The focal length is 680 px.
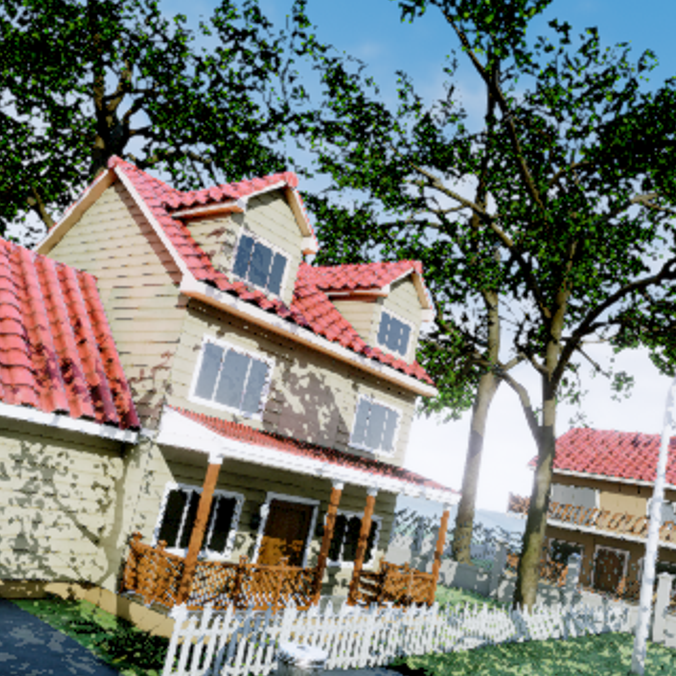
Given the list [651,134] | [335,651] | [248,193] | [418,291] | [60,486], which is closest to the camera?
[335,651]

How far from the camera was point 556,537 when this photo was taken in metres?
36.1

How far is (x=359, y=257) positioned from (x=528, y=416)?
37.1 feet

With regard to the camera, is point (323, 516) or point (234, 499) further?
point (323, 516)

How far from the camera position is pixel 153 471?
43.0 ft

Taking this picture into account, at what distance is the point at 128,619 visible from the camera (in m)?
12.0

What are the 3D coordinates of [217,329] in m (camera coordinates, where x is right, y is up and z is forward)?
(-2.42, 0.13, 14.19)

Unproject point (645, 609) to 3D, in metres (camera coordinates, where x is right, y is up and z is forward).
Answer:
(7.75, -6.84, 16.11)

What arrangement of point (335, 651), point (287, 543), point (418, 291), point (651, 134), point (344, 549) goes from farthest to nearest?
point (651, 134), point (418, 291), point (344, 549), point (287, 543), point (335, 651)

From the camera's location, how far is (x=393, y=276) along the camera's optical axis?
18.1m

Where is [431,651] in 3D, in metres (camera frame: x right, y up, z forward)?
(2.00, -6.64, 13.85)

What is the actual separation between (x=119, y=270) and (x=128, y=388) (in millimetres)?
3255

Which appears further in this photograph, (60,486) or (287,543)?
(287,543)

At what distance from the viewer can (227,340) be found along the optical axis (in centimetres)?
1440

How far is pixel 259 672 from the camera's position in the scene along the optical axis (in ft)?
35.1

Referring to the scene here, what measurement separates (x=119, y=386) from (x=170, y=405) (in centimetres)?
123

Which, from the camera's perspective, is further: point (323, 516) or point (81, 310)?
point (323, 516)

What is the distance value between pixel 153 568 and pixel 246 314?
206 inches

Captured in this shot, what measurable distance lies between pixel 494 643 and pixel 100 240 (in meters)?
13.7

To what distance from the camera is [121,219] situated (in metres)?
16.5

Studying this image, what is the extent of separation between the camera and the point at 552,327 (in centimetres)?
2505

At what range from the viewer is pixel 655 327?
77.1ft

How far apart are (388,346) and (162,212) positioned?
6794 mm
